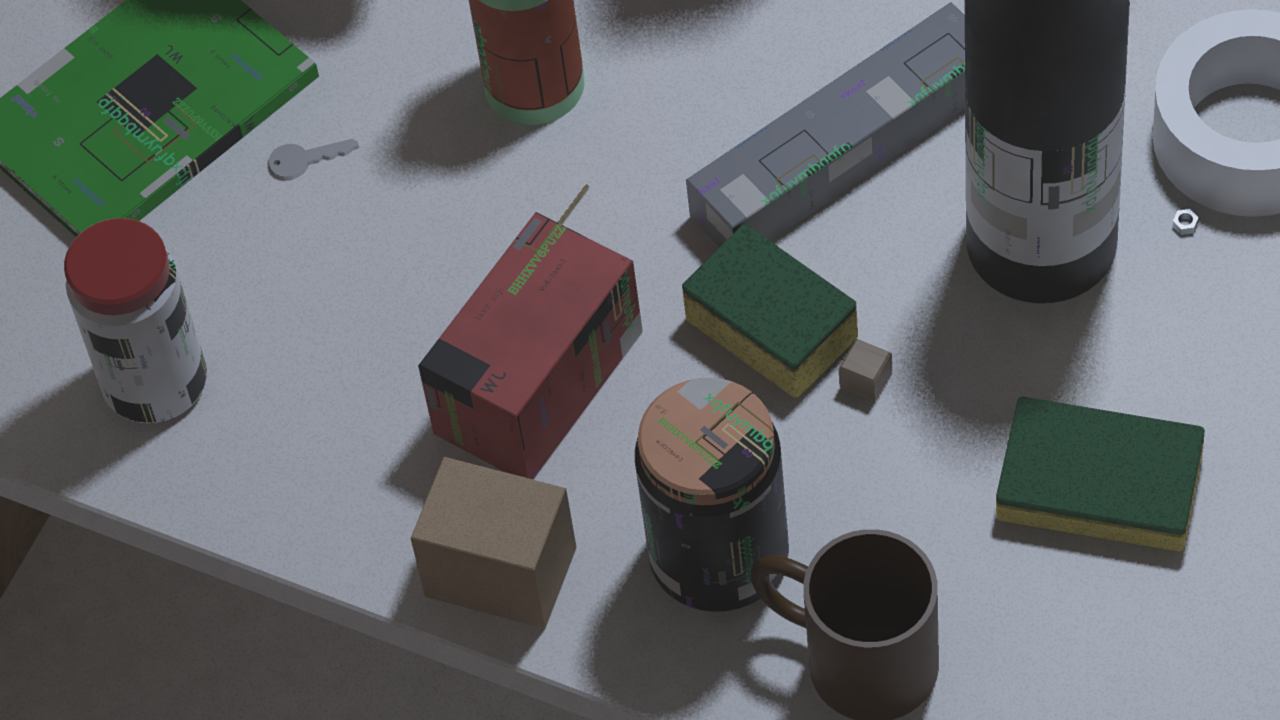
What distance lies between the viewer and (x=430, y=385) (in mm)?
2269

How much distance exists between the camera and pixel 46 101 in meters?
2.449

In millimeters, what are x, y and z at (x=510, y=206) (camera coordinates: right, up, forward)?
(-77, 91, 2401)

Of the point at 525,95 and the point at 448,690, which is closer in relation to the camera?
the point at 525,95

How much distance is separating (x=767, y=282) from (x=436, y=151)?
238 mm

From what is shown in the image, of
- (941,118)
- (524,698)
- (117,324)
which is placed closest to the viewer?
(117,324)

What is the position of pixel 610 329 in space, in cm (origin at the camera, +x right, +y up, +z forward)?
(-1.7, 1.7, 230.1)

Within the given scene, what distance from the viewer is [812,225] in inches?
93.64

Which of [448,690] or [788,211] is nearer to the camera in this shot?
[788,211]

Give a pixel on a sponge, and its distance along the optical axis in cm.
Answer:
(770, 310), 230.5 cm

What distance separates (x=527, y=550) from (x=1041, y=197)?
0.346 metres

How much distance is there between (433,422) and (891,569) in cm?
28.8

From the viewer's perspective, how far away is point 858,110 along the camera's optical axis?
237.0 centimetres

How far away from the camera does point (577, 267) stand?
2283mm

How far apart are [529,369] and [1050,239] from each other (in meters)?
0.303

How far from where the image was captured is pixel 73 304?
2.251 metres

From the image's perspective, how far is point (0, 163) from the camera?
244.1 cm

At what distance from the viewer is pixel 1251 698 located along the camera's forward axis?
7.207ft

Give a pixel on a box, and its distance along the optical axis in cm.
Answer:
[531,347], 225.7 cm
